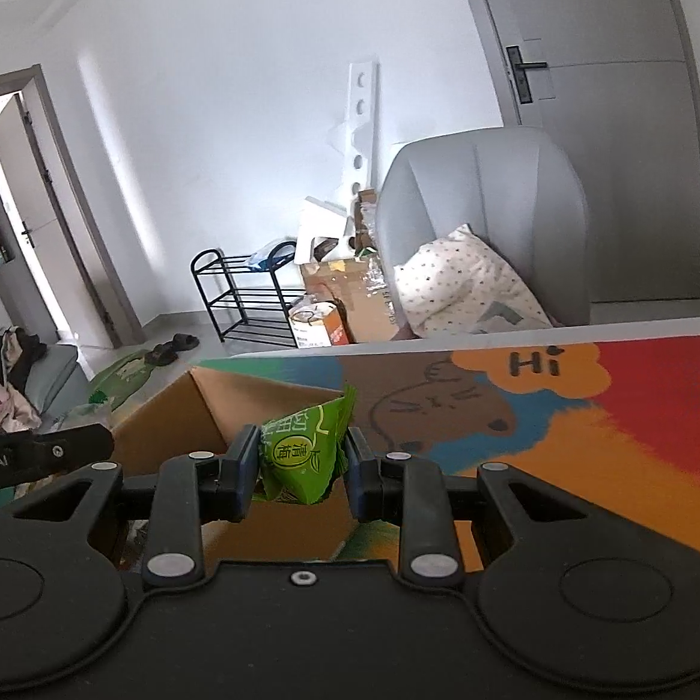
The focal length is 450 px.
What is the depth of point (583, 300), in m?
0.776
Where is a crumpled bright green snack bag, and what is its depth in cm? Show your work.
Position in the image: (306, 455)
Endpoints: (261, 438), (341, 447)
Size in pixels = √((341 - 261)² + (447 - 438)²) = 81 px
Actual size ≈ 2.4 cm
Distance from the camera = focal length · actual size / size in pixels = 450 · 2.4 / 81 = 13.3 cm
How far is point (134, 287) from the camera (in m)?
2.905
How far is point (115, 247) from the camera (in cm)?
277.6
